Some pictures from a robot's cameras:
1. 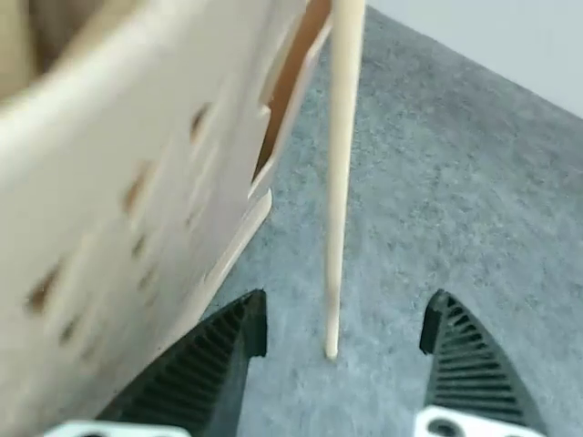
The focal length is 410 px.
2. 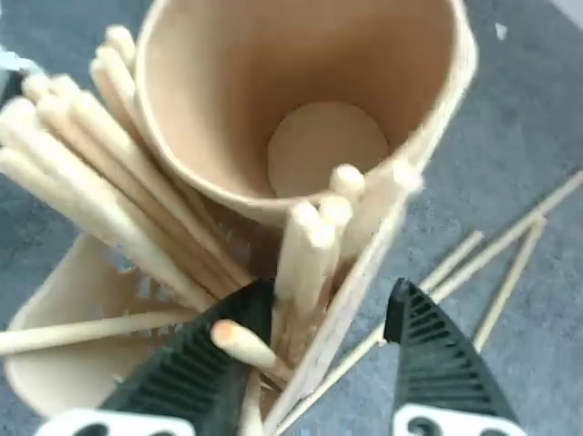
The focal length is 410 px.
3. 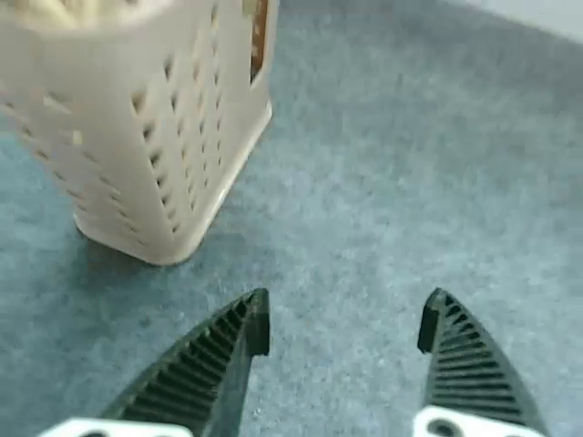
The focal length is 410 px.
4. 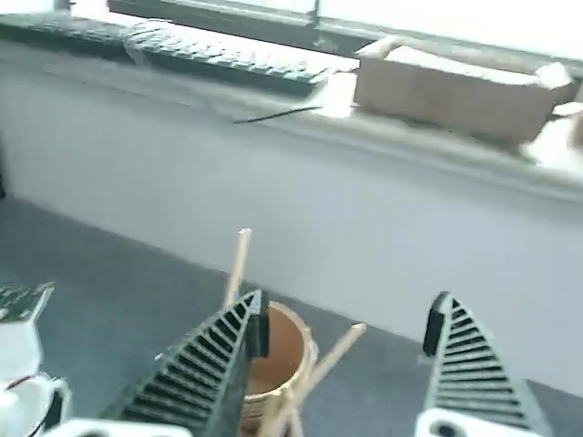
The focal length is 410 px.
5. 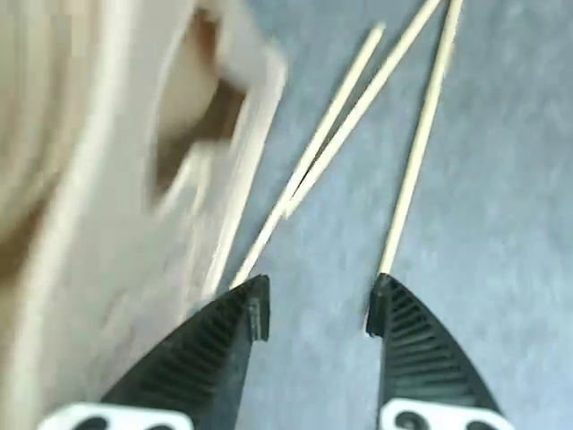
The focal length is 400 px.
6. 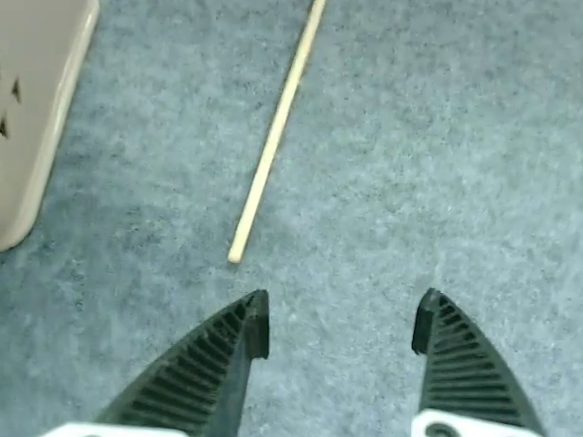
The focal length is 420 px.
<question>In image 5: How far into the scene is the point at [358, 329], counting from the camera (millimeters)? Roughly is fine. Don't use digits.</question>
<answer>two hundred thirty-four millimetres</answer>
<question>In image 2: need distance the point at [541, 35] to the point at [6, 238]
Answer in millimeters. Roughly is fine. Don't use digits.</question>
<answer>four hundred fifteen millimetres</answer>
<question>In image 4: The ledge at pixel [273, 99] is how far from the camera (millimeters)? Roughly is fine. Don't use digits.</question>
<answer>four hundred forty-five millimetres</answer>
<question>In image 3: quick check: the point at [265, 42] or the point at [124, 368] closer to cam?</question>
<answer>the point at [124, 368]</answer>
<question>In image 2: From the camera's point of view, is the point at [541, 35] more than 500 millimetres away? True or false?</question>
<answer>false</answer>
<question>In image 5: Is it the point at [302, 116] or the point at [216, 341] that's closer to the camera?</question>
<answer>the point at [216, 341]</answer>
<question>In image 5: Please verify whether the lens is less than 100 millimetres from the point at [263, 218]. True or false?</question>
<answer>false</answer>
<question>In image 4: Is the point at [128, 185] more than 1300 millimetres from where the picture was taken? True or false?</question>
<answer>false</answer>
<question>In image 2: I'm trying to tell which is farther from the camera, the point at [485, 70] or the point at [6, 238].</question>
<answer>the point at [485, 70]</answer>
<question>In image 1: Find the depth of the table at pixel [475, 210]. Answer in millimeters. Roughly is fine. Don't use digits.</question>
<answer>two hundred fifty-six millimetres</answer>
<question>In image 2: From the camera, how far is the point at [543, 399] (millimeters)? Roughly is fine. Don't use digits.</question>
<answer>two hundred seventy-eight millimetres</answer>
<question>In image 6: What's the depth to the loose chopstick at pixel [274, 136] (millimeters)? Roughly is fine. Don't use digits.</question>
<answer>two hundred twelve millimetres</answer>
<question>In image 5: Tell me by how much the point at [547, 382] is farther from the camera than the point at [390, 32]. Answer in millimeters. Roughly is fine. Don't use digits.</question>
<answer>thirty-six millimetres</answer>
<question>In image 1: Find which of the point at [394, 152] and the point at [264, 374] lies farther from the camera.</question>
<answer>the point at [394, 152]</answer>
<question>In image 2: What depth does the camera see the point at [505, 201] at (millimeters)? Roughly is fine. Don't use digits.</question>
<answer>three hundred two millimetres</answer>
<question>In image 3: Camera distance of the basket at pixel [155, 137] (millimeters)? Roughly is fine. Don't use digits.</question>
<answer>one hundred fifty-one millimetres</answer>
